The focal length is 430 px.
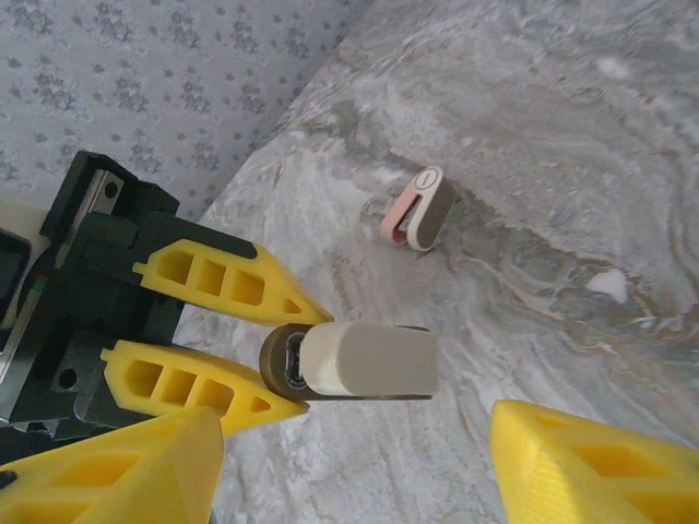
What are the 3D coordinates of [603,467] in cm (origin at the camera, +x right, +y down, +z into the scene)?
(4.3, 3.5, 7.2)

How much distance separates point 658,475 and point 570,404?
0.578 feet

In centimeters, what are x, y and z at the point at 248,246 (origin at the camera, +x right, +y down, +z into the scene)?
(-3.5, -0.6, 14.7)

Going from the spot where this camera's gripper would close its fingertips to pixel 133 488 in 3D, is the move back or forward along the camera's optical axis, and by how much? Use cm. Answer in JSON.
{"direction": "back", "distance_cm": 3.3}

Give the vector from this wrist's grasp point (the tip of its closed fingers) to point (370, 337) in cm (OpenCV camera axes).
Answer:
(0.5, -1.2, 3.8)

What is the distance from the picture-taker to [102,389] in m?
0.131

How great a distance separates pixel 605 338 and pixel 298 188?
361mm

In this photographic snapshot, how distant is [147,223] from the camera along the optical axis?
0.470ft

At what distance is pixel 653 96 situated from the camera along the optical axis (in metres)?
0.279

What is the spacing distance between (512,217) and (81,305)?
26.1 cm

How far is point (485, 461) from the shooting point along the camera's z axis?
23.0 centimetres

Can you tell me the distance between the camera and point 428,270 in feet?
1.051

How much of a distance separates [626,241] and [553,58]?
19.4 cm

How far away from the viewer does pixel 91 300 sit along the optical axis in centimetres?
14.7

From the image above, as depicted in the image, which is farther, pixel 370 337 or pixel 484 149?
pixel 484 149

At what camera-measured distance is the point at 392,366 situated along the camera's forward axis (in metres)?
0.136

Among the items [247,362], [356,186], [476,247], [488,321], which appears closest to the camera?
[488,321]

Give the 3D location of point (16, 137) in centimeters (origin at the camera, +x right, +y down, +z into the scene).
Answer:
(-41.6, -15.6, 52.5)

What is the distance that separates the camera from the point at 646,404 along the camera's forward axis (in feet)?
0.656

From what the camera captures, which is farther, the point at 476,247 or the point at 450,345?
the point at 476,247

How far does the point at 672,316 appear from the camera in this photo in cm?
21.1

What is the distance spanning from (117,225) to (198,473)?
94mm

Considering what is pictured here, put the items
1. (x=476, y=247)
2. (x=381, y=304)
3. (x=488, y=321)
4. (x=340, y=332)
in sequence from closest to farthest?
(x=340, y=332) → (x=488, y=321) → (x=476, y=247) → (x=381, y=304)

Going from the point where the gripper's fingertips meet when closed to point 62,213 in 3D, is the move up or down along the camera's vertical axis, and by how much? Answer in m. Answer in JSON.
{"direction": "up", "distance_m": 0.053}

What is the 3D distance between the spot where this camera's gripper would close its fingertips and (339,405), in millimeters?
225

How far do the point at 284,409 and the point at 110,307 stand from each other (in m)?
0.075
